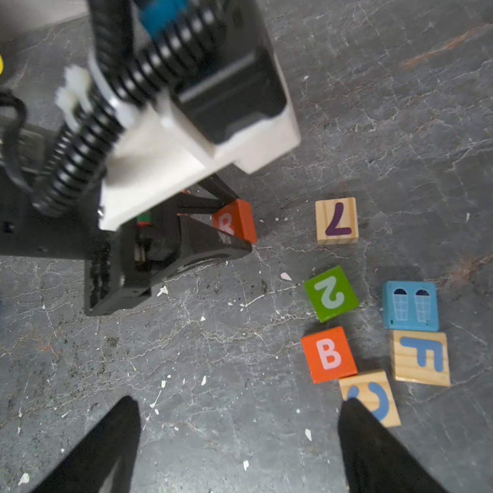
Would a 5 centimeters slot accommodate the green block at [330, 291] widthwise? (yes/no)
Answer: yes
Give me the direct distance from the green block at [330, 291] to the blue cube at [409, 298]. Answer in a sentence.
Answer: It's about 5.0 centimeters.
